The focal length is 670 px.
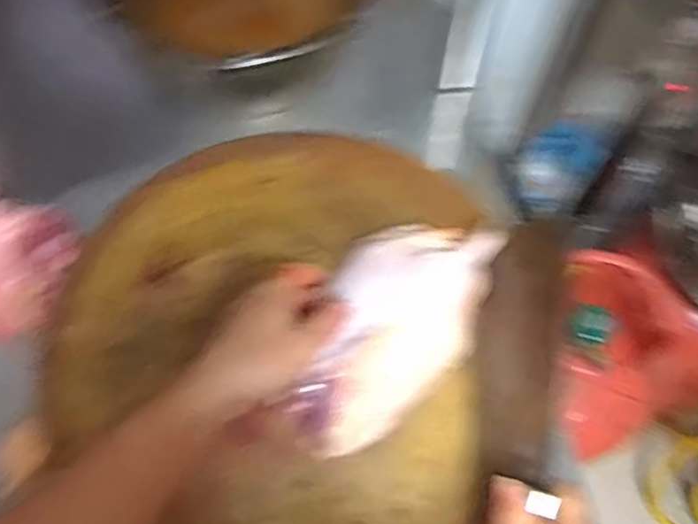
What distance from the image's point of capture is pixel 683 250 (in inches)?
40.66

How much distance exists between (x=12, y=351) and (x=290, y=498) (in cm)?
34.2

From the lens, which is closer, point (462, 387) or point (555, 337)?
point (555, 337)

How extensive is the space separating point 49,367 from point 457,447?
0.322m

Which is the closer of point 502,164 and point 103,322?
point 103,322

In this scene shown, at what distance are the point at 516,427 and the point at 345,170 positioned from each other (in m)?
0.275

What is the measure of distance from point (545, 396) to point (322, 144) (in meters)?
0.305

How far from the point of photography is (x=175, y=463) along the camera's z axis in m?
0.393

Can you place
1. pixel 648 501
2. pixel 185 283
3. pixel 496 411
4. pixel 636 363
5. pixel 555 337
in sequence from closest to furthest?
pixel 555 337
pixel 496 411
pixel 185 283
pixel 636 363
pixel 648 501

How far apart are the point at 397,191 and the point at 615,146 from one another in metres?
0.680

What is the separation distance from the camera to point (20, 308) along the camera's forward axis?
65.6 cm

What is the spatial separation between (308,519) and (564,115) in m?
1.077

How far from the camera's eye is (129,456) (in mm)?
374

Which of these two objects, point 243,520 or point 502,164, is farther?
point 502,164

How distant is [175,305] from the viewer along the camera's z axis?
1.843 feet

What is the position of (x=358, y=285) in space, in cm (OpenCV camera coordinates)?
(0.7, 1.8, 51.4)

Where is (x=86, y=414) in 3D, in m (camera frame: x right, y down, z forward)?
(-0.208, 0.121, 0.535)

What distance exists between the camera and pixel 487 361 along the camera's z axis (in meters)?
0.521

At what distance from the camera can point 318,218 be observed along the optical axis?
23.80 inches

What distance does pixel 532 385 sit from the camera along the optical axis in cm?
46.6

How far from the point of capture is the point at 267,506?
1.605 ft

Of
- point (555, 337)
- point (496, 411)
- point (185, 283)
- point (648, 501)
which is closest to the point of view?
point (555, 337)

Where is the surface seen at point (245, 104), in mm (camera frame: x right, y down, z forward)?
(-116, -177, 751)
